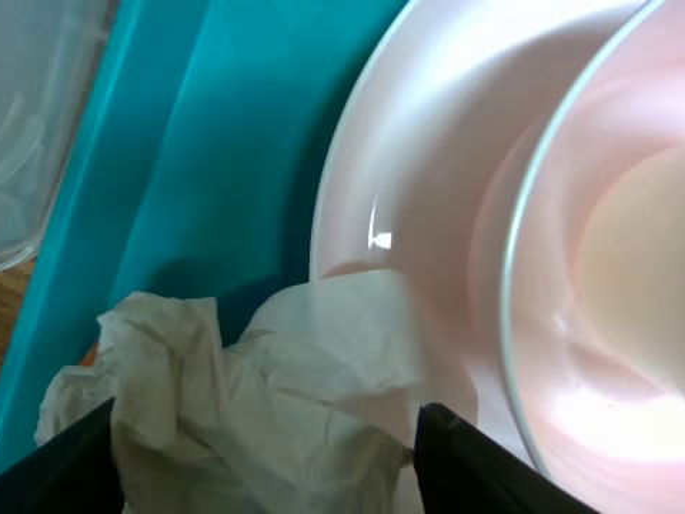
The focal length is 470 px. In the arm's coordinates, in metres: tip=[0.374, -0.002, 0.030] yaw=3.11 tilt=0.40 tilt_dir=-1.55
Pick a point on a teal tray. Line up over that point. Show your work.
Teal tray: pixel (180, 223)
Going straight down, the gripper lands at: (273, 422)
Gap right in the image ≈ -0.027 m
Gap up in the image ≈ 0.041 m
Image right, in the arm's axes = (cos(yaw), sin(yaw)) = (cos(3.11), sin(3.11)) = (-1.000, 0.032)
Image up, in the arm's axes = (-sin(yaw), cos(yaw)) = (-0.032, -1.000)
Move = gap right · image right + gap up · image up = -0.027 · (-1.000, 0.032) + 0.041 · (-0.032, -1.000) = (0.026, -0.042) m
Goal = tip + move = (0.374, -0.002) + (0.026, -0.042) = (0.400, -0.044) m
Length of the move = √(0.026² + (-0.042)²) = 0.049 m
Lined up to begin with (within 0.02 m)? 0.049 ≥ 0.02, so no
